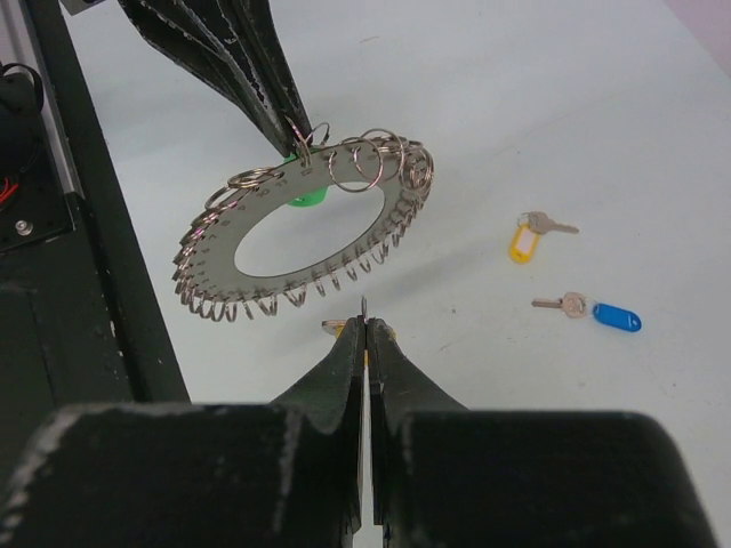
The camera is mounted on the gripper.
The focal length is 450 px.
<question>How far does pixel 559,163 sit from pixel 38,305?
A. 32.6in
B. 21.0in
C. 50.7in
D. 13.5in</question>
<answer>B</answer>
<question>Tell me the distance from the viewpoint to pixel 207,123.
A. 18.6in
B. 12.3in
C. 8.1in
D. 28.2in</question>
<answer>A</answer>
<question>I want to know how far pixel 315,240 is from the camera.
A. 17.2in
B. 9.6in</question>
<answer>A</answer>
